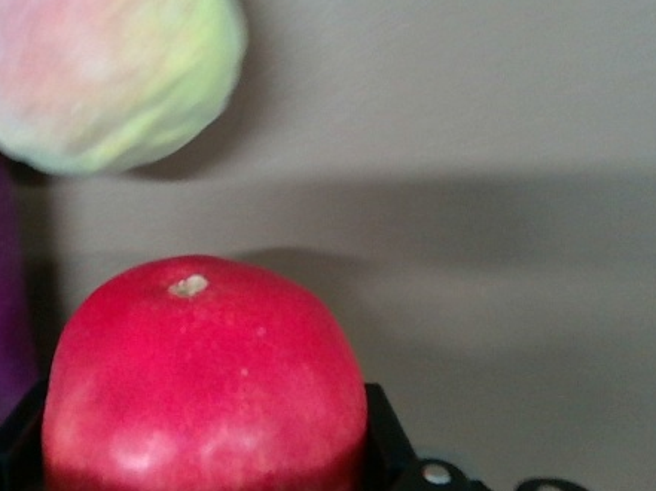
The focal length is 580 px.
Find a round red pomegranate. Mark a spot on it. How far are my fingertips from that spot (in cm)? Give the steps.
Where the fingertips would meet: pixel (214, 402), depth: about 16.4 cm
Round red pomegranate: pixel (207, 417), depth: about 10.9 cm
Ahead = object depth - fingertip depth = 10.9 - 16.4 = -5.5 cm
Right of the fingertips: about 0.2 cm
Down from the fingertips: about -1.7 cm
Straight-line distance = sqrt(ahead^2 + right^2 + down^2) = sqrt((-5.5)^2 + 0.2^2 + (-1.7)^2) = 5.8 cm
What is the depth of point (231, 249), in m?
0.18
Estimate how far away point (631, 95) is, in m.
0.17
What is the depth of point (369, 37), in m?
0.17
